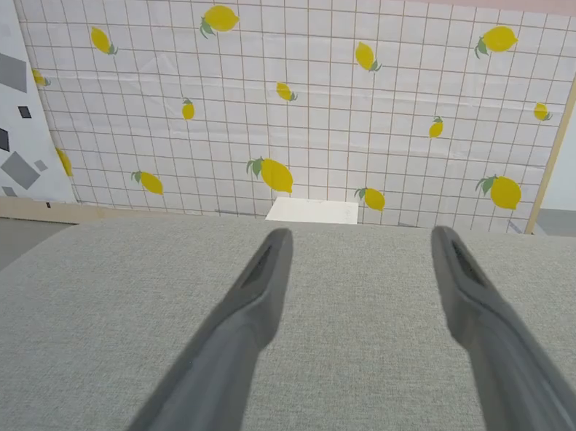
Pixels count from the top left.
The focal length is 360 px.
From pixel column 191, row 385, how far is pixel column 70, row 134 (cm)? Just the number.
106.9
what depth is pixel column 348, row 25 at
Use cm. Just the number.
72.0
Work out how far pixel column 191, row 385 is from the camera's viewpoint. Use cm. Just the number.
6.4
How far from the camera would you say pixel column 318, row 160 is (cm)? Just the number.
87.7
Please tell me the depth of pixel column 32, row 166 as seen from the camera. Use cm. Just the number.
104.0
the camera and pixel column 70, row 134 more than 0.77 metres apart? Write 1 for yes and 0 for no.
1
